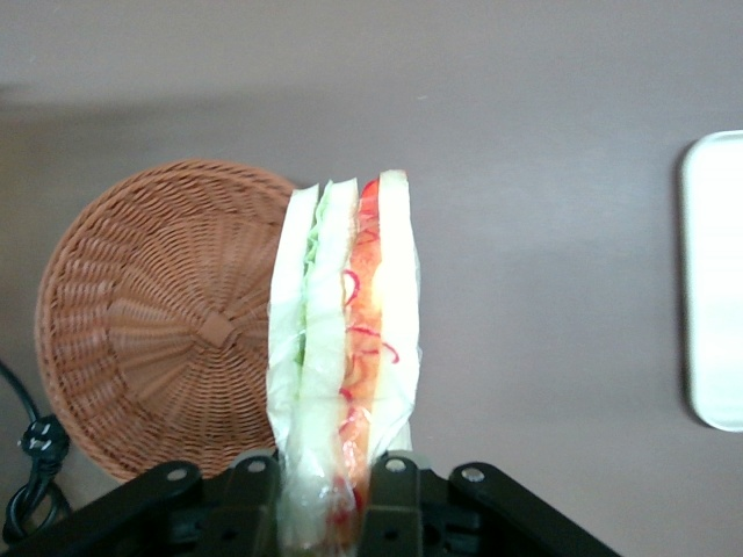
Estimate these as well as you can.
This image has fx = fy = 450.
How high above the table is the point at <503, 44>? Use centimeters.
0.0
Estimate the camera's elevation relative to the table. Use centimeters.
42.0
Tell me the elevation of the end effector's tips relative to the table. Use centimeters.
26.0
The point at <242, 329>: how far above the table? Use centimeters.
1.7
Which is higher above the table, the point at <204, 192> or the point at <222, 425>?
point at <204, 192>
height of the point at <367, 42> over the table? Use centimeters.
0.0
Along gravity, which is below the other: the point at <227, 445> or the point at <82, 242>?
point at <227, 445>
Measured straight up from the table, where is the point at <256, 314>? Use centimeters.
1.8
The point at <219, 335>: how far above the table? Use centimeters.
1.6
